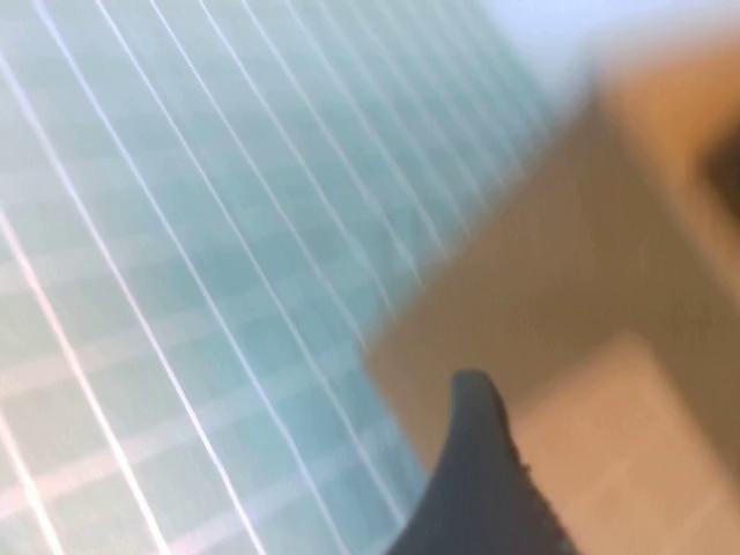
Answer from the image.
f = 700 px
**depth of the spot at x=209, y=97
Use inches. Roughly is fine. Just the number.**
20

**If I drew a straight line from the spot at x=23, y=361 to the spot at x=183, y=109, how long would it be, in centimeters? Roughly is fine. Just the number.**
22

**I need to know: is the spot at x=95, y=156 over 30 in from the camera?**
Nope

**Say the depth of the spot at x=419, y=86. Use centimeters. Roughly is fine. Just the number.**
65

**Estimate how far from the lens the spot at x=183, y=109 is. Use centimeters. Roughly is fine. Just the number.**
48

